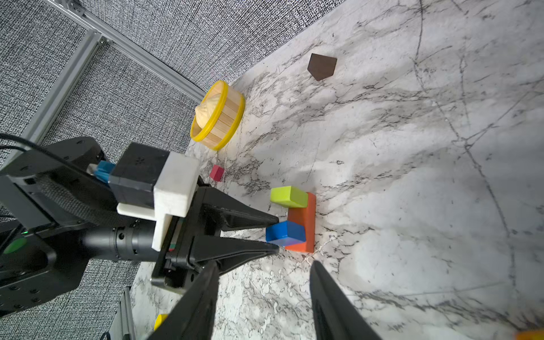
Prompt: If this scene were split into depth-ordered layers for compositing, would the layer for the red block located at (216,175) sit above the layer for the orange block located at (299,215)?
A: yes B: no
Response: B

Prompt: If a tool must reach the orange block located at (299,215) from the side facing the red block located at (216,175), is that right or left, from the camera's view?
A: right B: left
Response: B

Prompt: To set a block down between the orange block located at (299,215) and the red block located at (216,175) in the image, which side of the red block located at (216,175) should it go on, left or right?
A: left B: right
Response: B

